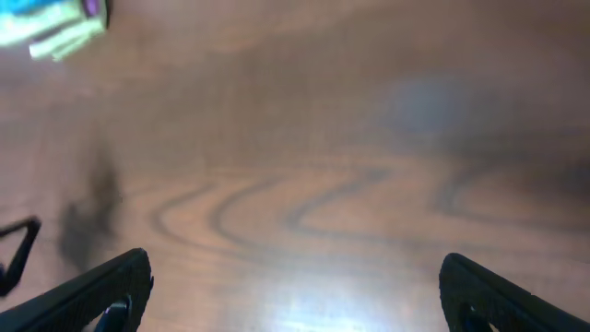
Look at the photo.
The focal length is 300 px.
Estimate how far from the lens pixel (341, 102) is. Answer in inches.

Pixel (341, 102) has a depth from the camera of 12.2 inches.

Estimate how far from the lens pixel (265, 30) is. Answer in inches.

Pixel (265, 30) has a depth from the camera of 14.9 inches.

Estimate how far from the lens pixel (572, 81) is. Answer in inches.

Pixel (572, 81) has a depth from the camera of 9.1 inches.

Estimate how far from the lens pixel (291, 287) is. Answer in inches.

Pixel (291, 287) has a depth from the camera of 11.3 inches.

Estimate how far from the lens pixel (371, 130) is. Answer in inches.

Pixel (371, 130) has a depth from the camera of 11.4 inches.

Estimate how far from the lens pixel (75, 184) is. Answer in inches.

Pixel (75, 184) has a depth from the camera of 18.8 inches.

